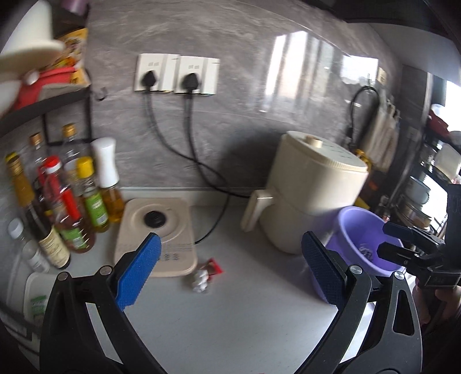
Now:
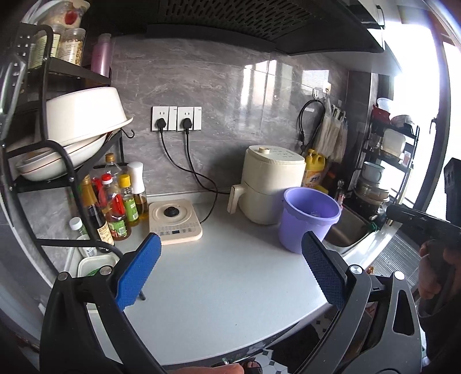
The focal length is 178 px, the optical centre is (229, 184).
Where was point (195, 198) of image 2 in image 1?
[196, 198]
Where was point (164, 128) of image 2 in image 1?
[154, 87]
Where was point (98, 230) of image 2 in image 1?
[41, 243]
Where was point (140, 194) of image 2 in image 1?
[111, 188]
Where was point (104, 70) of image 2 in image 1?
[76, 6]
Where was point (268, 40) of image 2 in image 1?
out of view
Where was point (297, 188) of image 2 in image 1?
[353, 209]
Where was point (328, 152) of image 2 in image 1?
[377, 157]
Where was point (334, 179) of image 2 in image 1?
[375, 192]
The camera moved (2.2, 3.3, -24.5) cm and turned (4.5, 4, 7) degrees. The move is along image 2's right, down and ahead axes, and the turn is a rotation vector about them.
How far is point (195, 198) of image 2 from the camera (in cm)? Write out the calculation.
In image 1: (196, 198)
Lens distortion: small
Without the rotation = (196, 198) rotated by (-4.5, -4, -7) degrees = (185, 217)
Parallax in y = 217 − 198 = 19 px
Pixels from centre = 217 − 184 = 33 px
Depth = (focal length × move down − pixels from centre × move ahead) ÷ parallax = (178 × 3.3 − 33 × (-24.5)) ÷ 19 = (587.4 − (-808.5)) ÷ 19 = 1395.9 ÷ 19 = 73.5 cm
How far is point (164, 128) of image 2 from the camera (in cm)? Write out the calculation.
In image 1: (154, 87)
Lens distortion: too large to triangulate
Estimated depth ≈ 55.6 cm
